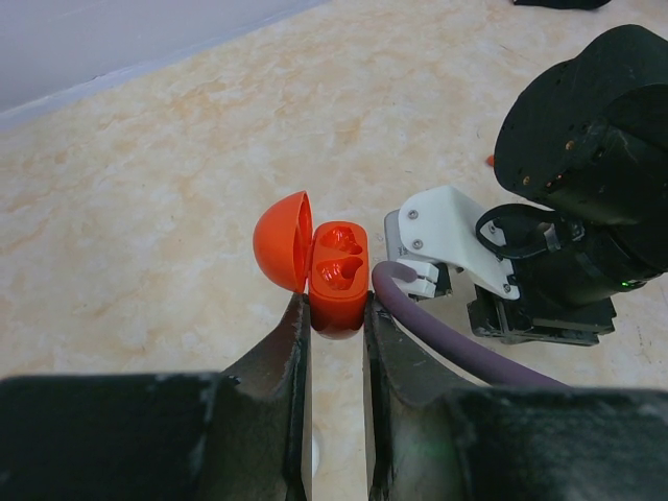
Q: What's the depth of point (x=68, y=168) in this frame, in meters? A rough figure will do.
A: 0.47 m.
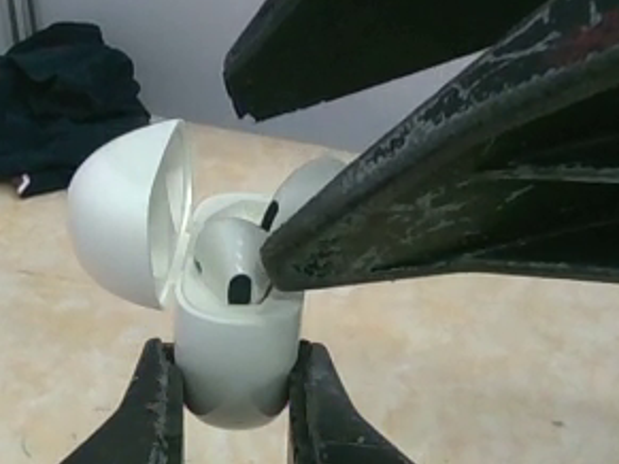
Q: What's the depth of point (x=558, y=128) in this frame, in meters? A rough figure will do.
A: 0.09 m.
